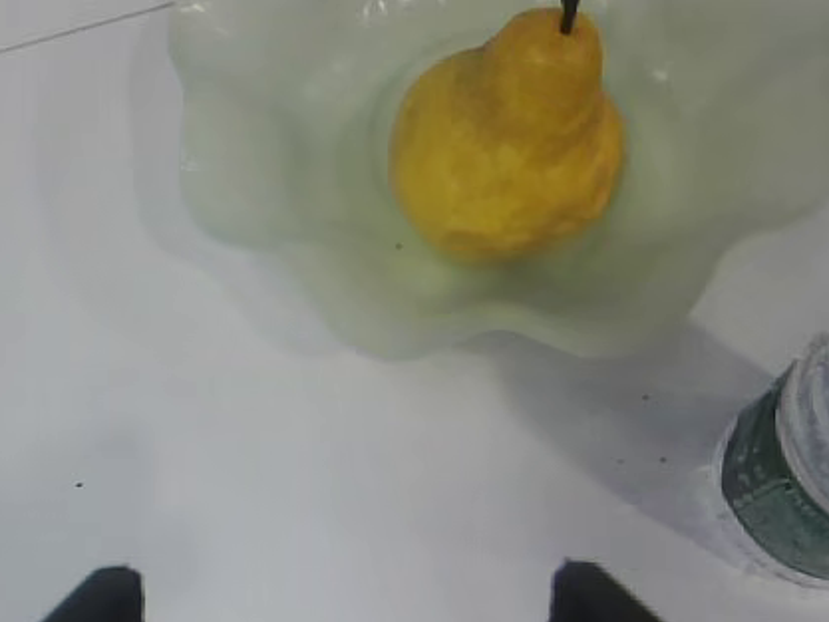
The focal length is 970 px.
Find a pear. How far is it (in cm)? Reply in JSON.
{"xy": [507, 134], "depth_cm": 28.7}
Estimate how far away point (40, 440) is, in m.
0.348
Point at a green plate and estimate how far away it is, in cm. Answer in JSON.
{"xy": [267, 169], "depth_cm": 34.3}
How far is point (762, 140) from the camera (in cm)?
31.4
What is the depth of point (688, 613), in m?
0.301
